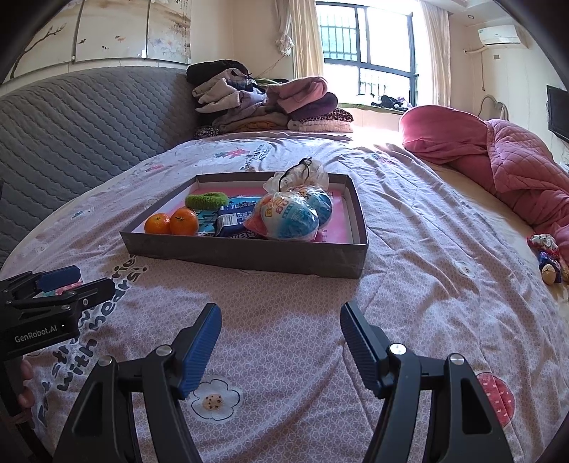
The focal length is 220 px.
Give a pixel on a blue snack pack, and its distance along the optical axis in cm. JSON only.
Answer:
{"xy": [231, 222], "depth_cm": 24.3}

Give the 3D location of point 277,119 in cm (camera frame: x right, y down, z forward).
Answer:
(-2.6, -77.9, 115.2)

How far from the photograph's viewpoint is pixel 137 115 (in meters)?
0.743

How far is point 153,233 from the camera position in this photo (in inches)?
9.62

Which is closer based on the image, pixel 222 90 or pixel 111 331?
pixel 111 331

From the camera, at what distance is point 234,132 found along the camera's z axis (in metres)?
1.206

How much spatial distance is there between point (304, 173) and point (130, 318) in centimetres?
24.4

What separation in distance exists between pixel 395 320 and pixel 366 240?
0.257 ft

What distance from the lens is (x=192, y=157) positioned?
2.132 feet

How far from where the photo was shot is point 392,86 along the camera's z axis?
2.370 metres

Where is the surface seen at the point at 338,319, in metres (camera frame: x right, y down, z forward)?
(0.044, 0.054, 0.160)

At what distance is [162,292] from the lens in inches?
7.33

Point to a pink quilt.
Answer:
(498, 164)

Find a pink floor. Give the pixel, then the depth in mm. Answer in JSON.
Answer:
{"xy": [336, 220], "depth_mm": 281}

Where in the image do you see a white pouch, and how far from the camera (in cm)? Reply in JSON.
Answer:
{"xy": [302, 175], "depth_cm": 25.1}

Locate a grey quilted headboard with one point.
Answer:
(82, 120)

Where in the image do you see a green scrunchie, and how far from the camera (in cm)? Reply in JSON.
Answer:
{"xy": [206, 199], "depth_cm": 28.1}

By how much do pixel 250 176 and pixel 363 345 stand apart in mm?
377

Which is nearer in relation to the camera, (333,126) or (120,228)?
(120,228)

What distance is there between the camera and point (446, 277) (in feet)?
0.591

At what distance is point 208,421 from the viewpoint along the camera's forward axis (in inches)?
3.87

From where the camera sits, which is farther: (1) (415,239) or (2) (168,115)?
(2) (168,115)

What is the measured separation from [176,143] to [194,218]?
3.668 feet
